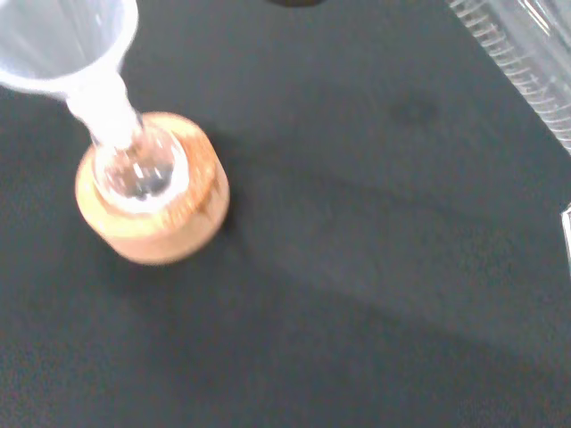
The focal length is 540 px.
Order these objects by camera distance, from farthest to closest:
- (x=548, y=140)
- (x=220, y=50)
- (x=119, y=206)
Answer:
(x=220, y=50), (x=548, y=140), (x=119, y=206)

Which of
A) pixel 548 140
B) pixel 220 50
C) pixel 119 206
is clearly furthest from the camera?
pixel 220 50

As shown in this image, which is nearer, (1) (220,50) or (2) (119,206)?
(2) (119,206)

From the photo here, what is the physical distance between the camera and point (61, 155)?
0.361 meters

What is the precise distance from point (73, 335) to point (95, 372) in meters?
0.026

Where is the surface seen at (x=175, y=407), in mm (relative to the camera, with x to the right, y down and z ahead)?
(-55, 94, 268)

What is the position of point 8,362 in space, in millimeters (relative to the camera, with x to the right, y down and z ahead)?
(-149, 79, 293)

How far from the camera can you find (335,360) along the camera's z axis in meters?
0.267

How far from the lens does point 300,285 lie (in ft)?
0.948

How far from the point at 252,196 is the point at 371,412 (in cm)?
13.7

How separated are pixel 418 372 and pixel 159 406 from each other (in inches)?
4.99

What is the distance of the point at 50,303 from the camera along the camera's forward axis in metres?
0.307

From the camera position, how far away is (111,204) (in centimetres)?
27.1

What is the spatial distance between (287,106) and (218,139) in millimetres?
50

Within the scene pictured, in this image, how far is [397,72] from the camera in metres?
0.351

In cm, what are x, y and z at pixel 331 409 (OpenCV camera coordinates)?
(2.0, 9.1, 25.6)

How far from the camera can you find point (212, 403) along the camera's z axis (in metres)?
0.266

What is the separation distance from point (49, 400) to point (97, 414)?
2.8cm

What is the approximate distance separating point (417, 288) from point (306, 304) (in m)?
0.058

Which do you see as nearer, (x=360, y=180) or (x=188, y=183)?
(x=188, y=183)

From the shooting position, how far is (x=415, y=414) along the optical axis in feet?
0.818

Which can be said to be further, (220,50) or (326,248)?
(220,50)

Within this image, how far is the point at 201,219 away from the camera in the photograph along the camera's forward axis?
28.9 cm
